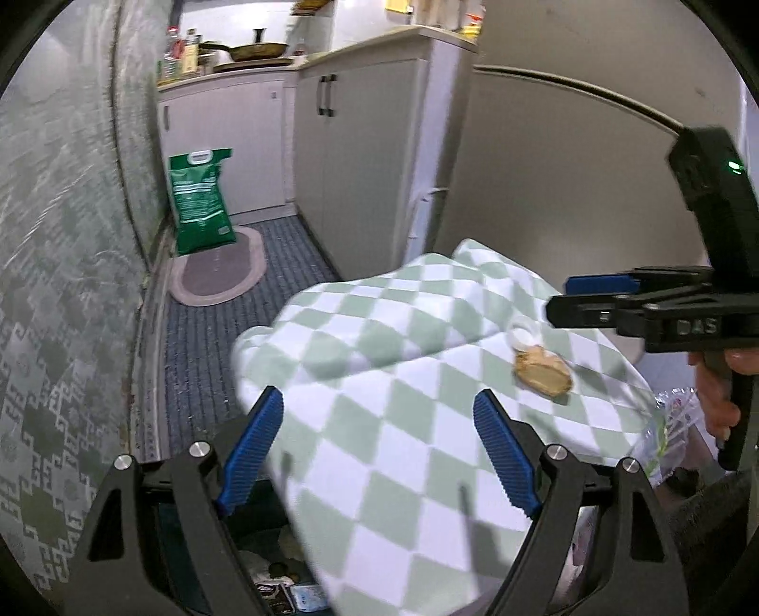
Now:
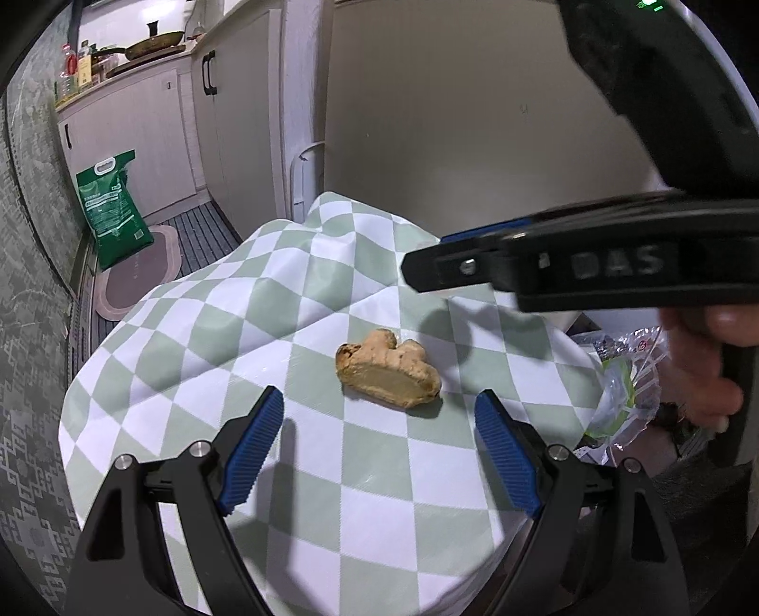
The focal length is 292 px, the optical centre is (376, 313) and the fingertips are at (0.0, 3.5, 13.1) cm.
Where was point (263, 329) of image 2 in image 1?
[462, 334]
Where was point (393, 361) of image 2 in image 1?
[554, 364]
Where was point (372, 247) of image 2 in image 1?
[521, 291]
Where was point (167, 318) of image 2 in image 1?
[376, 311]
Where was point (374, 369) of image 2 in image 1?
[541, 368]
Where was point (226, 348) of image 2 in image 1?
[436, 343]
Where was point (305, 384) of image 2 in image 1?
[492, 376]
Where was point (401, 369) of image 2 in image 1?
[558, 370]
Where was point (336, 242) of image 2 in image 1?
[500, 283]
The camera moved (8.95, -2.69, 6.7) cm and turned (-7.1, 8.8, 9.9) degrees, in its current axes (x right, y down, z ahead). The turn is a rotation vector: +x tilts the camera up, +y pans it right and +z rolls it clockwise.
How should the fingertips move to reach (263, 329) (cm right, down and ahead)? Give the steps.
Same point in image 1: (462, 334)
Lens distortion: small
Without the rotation = (462, 334) rotated by (7.1, -8.8, -9.9) degrees = (414, 287)
Disparity in x = 414 − 263 = 151 px
Pixels from centre = 414 − 376 = 38 px
Depth = (focal length × move right − pixels from centre × move ahead) / disparity = (292 × 8.95 − 38 × 6.7) / 151 = (2613.4 − 254.6) / 151 = 2358.8 / 151 = 15.6 cm
Right of the camera ≈ -6.4 cm
Down from the camera ≈ 0.9 cm
Offset = (right, down, depth) − fingertips = (-6.4, 0.9, 15.6) − (0.0, 3.5, 13.1) = (-6.4, -2.6, 2.5) cm
Between the fingers? no
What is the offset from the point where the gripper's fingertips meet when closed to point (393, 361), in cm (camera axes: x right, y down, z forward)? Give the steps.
Same point in image 1: (554, 364)
Lens distortion: too large to triangulate
Depth by eye ≈ 12.5 cm
Right of the camera = (x − centre x) × depth / focal length = (393 − 376) × 12.5 / 292 = 0.7 cm
Down from the camera = (y − centre y) × depth / focal length = (361 − 313) × 12.5 / 292 = 2.1 cm
Offset = (right, down, depth) − fingertips = (0.7, 2.1, 12.5) − (0.0, 3.5, 13.1) = (0.7, -1.4, -0.6) cm
Between the fingers? maybe
